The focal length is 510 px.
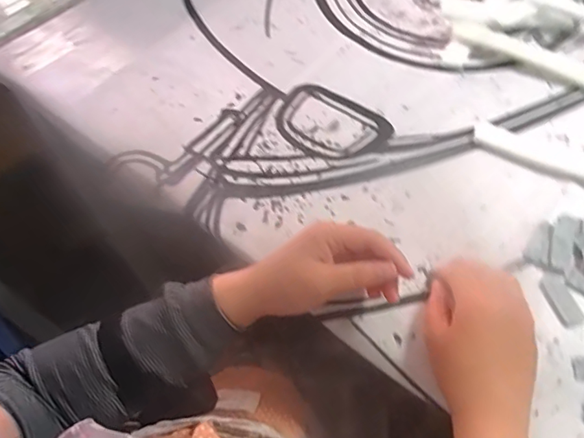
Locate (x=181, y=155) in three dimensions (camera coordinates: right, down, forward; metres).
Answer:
(-0.122, -0.070, 0.571)

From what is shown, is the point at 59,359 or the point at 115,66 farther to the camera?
the point at 115,66

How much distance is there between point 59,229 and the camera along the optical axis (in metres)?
1.271

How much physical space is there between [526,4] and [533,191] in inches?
10.94

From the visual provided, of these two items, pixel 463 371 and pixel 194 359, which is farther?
pixel 194 359

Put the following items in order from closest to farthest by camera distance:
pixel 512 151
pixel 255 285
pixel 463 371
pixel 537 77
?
pixel 463 371
pixel 255 285
pixel 512 151
pixel 537 77

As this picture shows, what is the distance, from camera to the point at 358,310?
0.458 m

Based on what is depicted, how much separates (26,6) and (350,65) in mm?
484

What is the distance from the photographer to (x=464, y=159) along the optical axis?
546 mm

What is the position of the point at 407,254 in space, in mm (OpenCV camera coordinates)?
(111, 34, 485)

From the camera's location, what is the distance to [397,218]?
1.682ft

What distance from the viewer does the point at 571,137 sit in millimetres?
549

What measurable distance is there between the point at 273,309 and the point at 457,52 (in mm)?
406

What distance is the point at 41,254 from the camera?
1286 millimetres

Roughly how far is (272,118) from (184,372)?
294mm

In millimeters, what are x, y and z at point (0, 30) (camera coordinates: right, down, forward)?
(-402, -261, 726)

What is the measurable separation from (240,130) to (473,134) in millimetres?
261

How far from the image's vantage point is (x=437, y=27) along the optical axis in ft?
2.176

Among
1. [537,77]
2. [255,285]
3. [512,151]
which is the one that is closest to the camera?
[255,285]

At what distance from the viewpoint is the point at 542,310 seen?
1.451 ft

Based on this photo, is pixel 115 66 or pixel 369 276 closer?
pixel 369 276

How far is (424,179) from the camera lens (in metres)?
0.533

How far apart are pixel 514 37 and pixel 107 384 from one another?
1.985 feet
